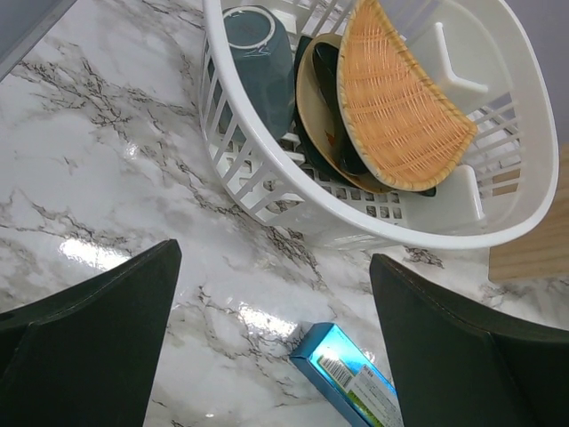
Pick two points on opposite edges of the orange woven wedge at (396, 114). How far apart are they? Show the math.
Physical span ≈ 19.1 cm
Endpoints: (341, 44), (446, 177)
Span in the image = √((446 - 341)² + (177 - 44)²) = 169 px
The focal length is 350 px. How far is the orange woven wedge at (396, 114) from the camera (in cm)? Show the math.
Depth = focal length × physical span / span in the image = 350 × 19.1 / 169 = 39.6 cm
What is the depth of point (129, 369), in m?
0.10
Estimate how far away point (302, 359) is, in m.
0.34
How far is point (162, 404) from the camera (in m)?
0.31
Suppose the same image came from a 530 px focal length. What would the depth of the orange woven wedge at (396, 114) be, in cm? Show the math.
Depth = focal length × physical span / span in the image = 530 × 19.1 / 169 = 59.9 cm
